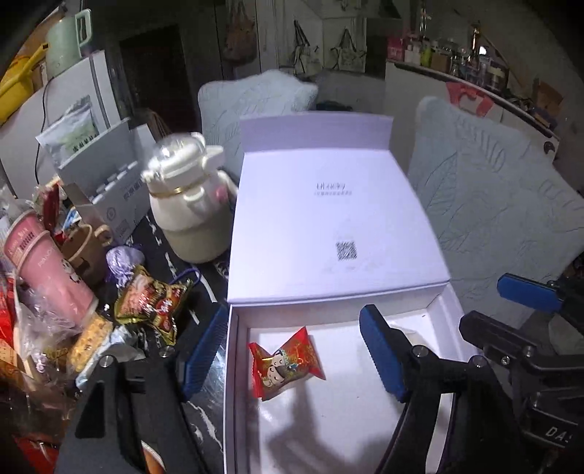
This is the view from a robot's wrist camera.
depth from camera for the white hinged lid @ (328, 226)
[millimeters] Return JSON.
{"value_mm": 227}

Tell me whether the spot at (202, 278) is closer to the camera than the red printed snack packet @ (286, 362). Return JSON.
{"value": false}

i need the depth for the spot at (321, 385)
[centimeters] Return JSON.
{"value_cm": 18.4}

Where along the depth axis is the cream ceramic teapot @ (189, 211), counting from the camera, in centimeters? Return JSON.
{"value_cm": 22.2}

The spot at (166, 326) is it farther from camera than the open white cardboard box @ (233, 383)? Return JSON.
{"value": true}

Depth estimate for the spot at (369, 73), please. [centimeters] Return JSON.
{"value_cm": 140.2}

